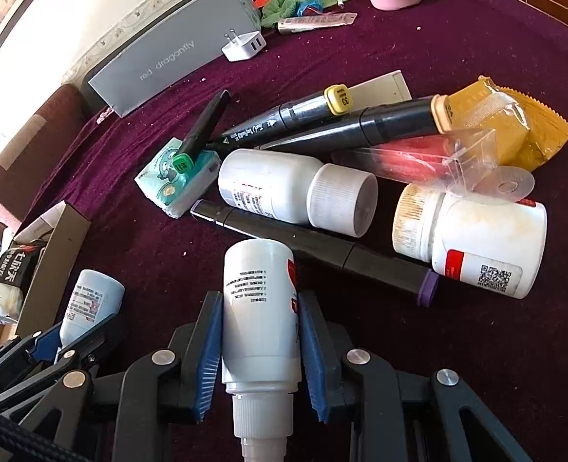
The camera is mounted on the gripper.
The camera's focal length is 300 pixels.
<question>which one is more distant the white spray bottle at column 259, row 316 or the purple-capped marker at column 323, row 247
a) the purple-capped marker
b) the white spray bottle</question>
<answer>a)</answer>
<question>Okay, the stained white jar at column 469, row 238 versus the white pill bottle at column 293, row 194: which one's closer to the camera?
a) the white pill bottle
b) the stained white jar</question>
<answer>b)</answer>
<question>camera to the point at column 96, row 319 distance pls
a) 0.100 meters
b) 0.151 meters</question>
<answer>b)</answer>
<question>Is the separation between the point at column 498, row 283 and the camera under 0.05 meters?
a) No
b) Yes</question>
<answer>a)</answer>
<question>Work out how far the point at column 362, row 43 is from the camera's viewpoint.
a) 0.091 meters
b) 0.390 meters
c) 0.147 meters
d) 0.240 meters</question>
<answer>d)</answer>
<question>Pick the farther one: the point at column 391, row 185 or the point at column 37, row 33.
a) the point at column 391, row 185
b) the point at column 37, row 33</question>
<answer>b)</answer>
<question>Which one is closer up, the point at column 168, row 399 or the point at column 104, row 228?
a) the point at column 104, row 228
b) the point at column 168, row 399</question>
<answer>b)</answer>
